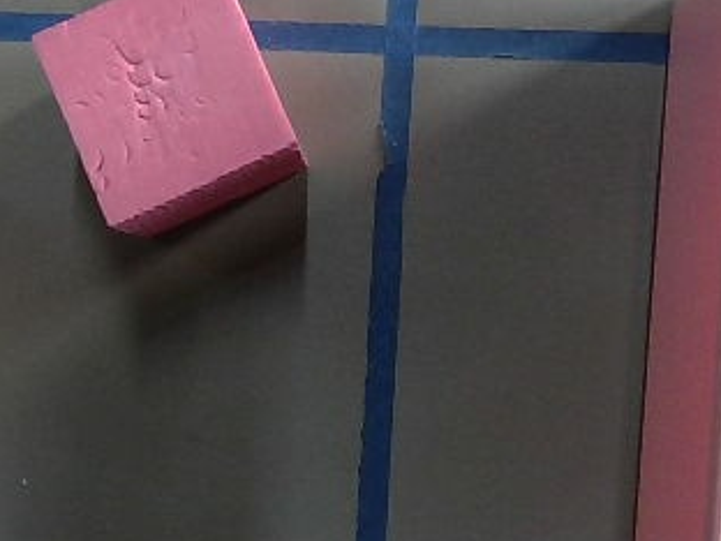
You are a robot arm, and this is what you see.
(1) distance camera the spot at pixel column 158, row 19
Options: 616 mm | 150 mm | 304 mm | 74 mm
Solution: 304 mm
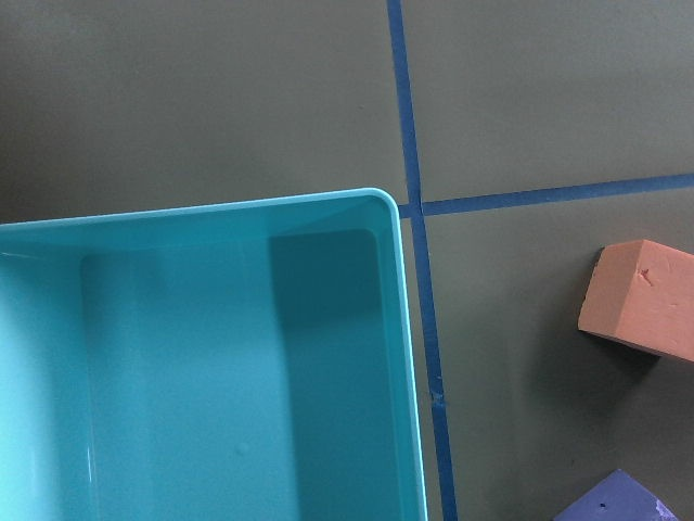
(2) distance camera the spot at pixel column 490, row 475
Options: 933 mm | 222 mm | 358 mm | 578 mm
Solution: 358 mm
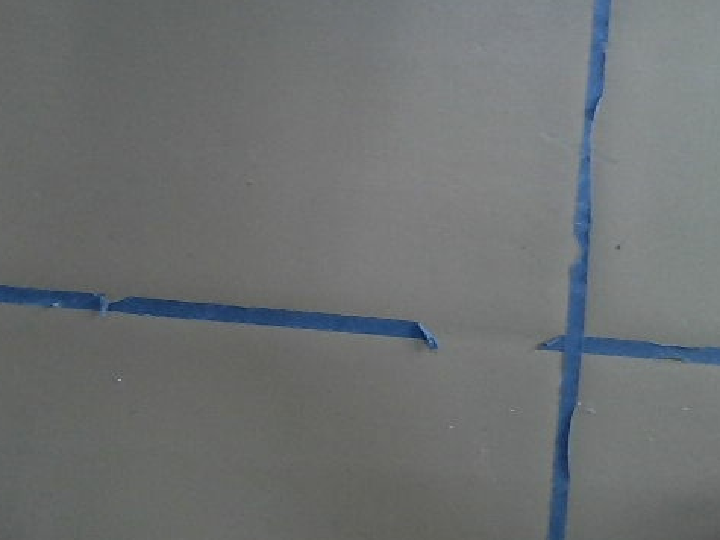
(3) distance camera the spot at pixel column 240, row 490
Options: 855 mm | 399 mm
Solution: 399 mm
